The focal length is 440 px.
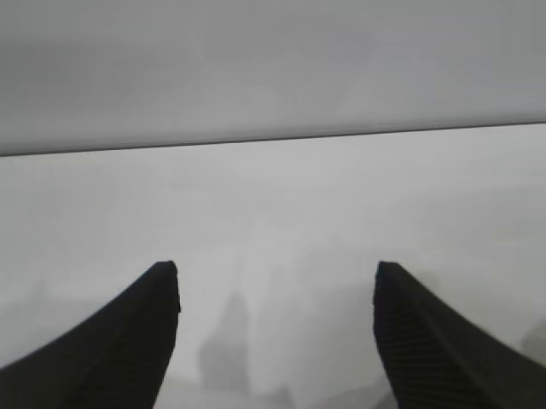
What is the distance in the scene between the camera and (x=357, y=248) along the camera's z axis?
308 mm

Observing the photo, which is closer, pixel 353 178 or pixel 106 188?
pixel 106 188

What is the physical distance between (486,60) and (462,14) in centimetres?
6.0

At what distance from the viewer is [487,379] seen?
2.71 inches

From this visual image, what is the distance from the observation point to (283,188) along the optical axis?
1.025 ft

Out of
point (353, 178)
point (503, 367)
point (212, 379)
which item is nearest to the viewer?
point (503, 367)

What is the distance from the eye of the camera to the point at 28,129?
0.272 meters

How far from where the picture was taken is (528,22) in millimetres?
295

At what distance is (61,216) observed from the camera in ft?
0.863

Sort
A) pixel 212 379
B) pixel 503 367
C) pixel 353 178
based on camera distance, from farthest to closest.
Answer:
pixel 353 178
pixel 212 379
pixel 503 367

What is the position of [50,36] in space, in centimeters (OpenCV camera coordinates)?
(-11.5, -7.9, 22.5)

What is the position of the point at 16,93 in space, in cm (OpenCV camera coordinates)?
(-14.7, -5.6, 24.9)

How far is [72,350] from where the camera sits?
0.077 m

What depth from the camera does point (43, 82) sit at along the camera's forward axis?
24.7cm

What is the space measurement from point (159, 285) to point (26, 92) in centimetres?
20.1

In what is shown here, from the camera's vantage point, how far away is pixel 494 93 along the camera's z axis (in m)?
0.362

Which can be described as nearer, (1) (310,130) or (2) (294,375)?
(2) (294,375)

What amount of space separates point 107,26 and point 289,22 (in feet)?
0.320

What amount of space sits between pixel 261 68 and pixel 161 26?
0.220 feet

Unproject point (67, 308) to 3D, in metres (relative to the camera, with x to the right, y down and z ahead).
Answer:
(-0.115, 0.064, 0.243)

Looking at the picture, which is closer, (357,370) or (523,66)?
(357,370)

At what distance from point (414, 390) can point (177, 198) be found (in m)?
0.218
